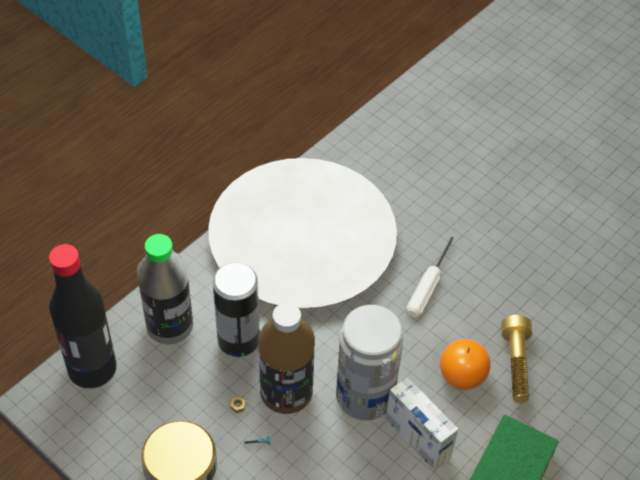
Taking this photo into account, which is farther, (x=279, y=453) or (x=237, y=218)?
(x=237, y=218)

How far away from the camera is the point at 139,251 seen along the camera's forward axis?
2295 millimetres

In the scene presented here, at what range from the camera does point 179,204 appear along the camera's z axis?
2.37 meters

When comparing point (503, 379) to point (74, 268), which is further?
point (503, 379)

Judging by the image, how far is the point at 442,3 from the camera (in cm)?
275.3

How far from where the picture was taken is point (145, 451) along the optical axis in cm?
132.5

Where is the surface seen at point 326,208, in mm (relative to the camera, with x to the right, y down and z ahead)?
(9, -43, 1584)

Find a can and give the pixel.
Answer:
[179, 453]

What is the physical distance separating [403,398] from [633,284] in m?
0.39

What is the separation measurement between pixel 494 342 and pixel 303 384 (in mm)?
266

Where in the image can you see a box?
(421,424)

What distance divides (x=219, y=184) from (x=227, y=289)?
42.49 inches

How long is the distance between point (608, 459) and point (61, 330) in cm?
65.2

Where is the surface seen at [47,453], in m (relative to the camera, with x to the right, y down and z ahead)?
(-0.317, 0.249, 1.359)

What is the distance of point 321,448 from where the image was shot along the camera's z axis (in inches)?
53.99

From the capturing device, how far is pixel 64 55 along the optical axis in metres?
2.62

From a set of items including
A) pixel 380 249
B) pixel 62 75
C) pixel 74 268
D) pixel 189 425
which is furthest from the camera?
pixel 62 75

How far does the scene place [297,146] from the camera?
2471 millimetres

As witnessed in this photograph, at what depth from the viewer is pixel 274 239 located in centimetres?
155.0
